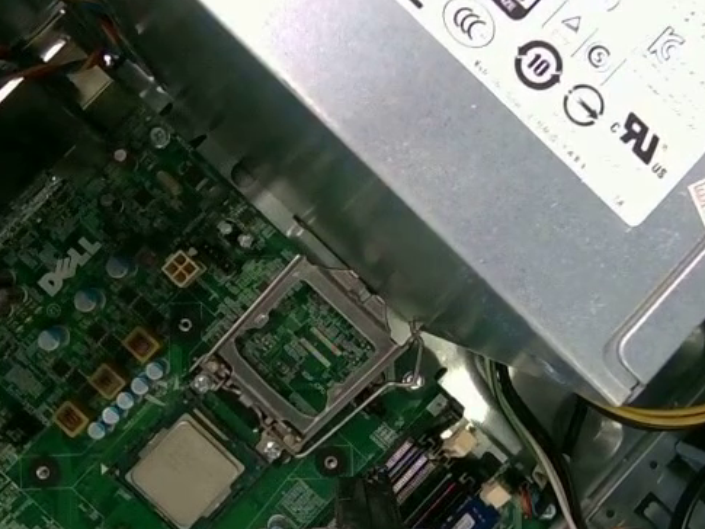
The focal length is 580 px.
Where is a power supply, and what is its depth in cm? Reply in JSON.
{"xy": [478, 109], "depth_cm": 7.8}
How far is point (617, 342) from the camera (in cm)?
7.8
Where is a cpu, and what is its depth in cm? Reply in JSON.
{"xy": [183, 473], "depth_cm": 20.8}
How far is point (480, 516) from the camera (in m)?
0.202
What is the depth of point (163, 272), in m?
0.212
